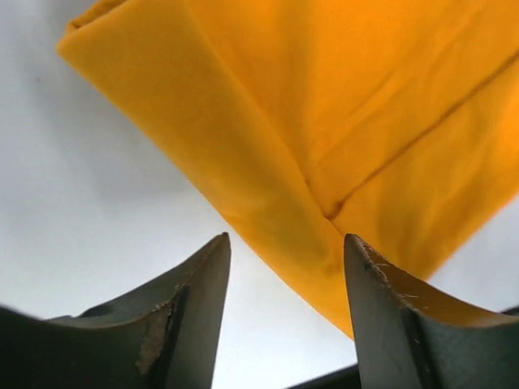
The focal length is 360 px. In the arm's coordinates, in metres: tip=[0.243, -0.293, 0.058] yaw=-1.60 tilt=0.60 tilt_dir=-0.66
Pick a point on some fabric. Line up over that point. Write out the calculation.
Fabric: pixel (382, 108)
Spot straight below the gripper: (266, 218)
Gap right in the image ≈ 0.073 m
Gap up in the image ≈ 0.043 m
Image right, in the arm's axes = (cos(yaw), sin(yaw)) = (cos(-1.60), sin(-1.60)) = (-0.029, -1.000)
Image up, in the arm's axes = (-sin(yaw), cos(yaw)) = (1.000, -0.029)
Move = gap right * image right + gap up * image up = 0.073 * (-0.029, -1.000) + 0.043 * (1.000, -0.029) = (0.041, -0.074) m
Goal = tip + move = (0.243, -0.293) + (0.041, -0.074) = (0.284, -0.367) m
Distance to move = sqrt(0.041^2 + (-0.074)^2) = 0.085 m
Lined up before moving (within 0.02 m)? 0.085 >= 0.02, so no
